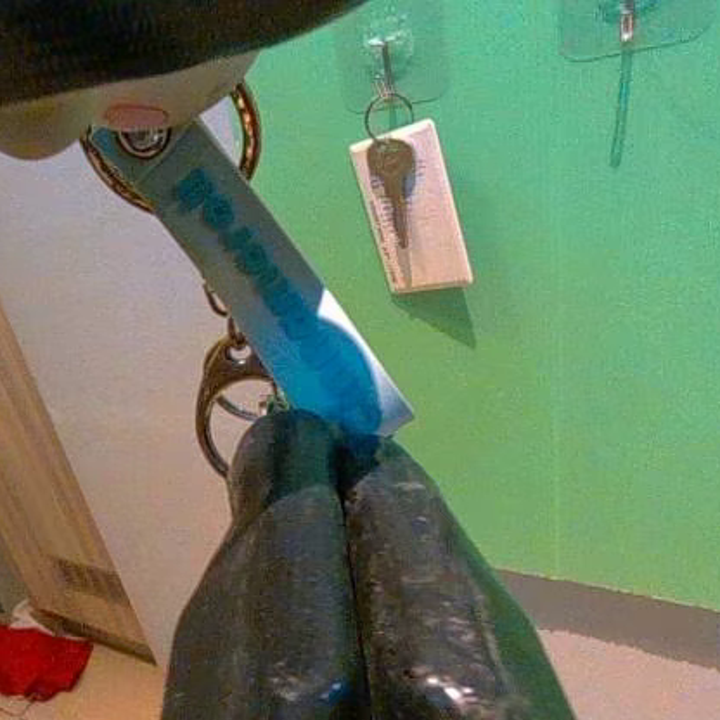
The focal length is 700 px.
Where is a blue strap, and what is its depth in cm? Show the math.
Pixel: (248, 260)
Edge pixels: (222, 297), (293, 244)
Size in the image = √((293 - 222)² + (297 - 244)²) = 89 px
Real size ≈ 1.3 cm
Distance from the camera = focal length × real size / size in the image = 700 × 1.3 / 89 = 10.2 cm
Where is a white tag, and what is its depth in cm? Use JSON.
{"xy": [411, 199], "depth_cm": 33.4}
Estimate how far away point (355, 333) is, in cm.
10.5
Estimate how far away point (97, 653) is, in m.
1.15
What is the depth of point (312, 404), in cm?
10.3
